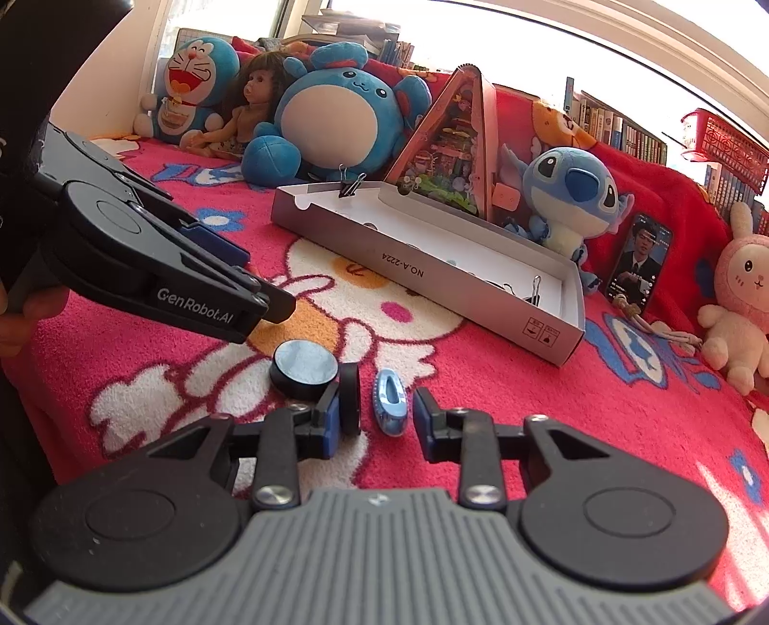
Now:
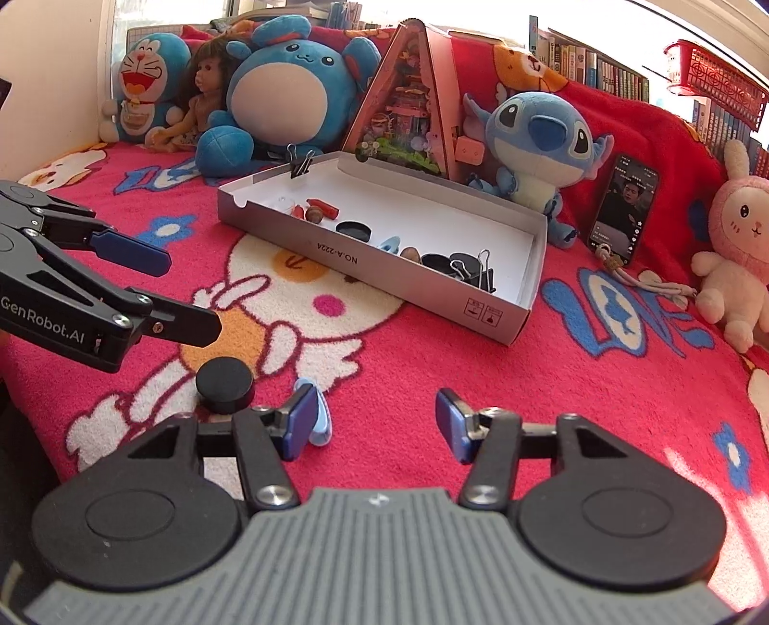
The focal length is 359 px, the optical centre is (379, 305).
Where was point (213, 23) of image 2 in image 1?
[260, 41]
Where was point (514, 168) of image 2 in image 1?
[547, 216]
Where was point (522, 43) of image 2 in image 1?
[554, 103]
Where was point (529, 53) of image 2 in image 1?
[563, 112]
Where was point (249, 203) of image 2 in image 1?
[312, 206]
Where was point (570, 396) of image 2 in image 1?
[616, 413]
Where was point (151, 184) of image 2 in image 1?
[191, 179]
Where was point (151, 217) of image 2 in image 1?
[197, 206]
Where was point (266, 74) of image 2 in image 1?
[322, 94]
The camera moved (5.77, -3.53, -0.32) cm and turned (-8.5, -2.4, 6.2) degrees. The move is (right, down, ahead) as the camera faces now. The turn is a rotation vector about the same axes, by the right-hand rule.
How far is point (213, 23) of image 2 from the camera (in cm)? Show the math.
In image 1: (260, 41)
Lens distortion: too large to triangulate
Depth ≈ 57.9 cm
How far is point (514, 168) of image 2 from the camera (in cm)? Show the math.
In image 1: (547, 216)
Lens distortion: too large to triangulate
Depth ≈ 41.1 cm
